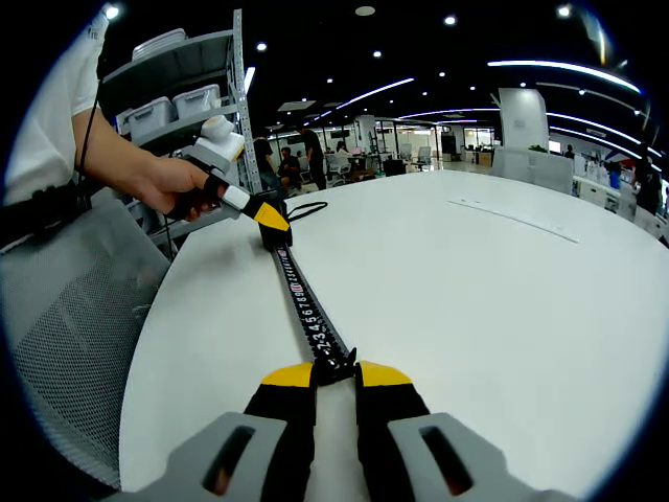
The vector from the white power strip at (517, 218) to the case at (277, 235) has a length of 42.5 centimetres.
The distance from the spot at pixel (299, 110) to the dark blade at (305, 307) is 634.4 centimetres.
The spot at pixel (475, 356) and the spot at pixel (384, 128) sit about 650.3 centimetres from each other.
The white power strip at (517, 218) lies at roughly 30.7 centimetres from the camera.
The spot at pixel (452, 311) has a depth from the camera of 15.7 centimetres.
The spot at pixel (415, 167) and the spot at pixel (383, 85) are 224.2 centimetres apart.
